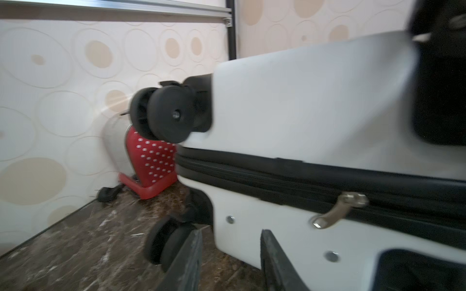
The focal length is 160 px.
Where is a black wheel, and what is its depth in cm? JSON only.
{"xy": [165, 225], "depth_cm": 20.3}
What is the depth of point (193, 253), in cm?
7.4
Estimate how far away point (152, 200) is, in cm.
42.7
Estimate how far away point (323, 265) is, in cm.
15.0
